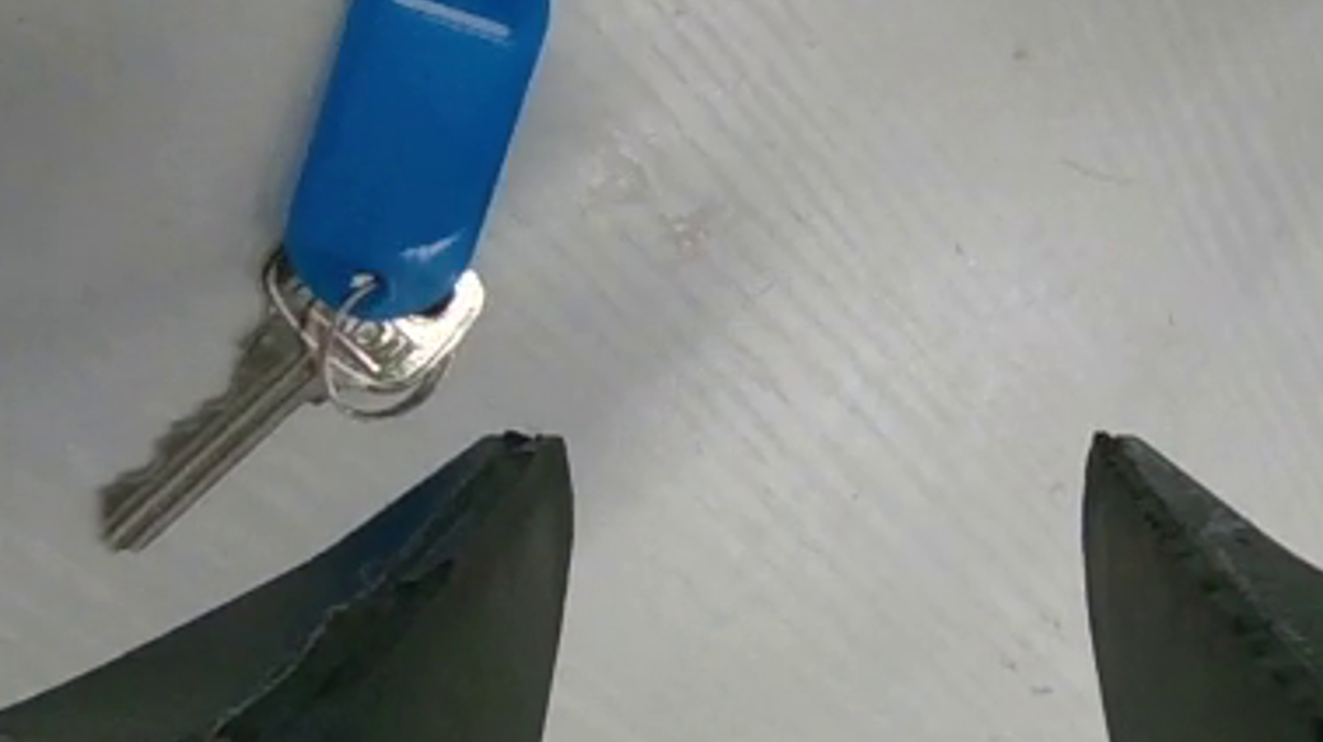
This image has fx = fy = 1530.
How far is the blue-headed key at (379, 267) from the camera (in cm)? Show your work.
Actual size ≈ 2.6 cm
Edge pixels: (286, 221), (477, 316)
Size in the image = √((477 - 286)² + (316 - 221)²) = 213 px
Distance from the camera = focal length × actual size / size in the image = 1530 × 2.6 / 213 = 18.7 cm
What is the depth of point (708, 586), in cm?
22.5
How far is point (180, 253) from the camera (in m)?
0.171
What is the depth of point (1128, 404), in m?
0.253
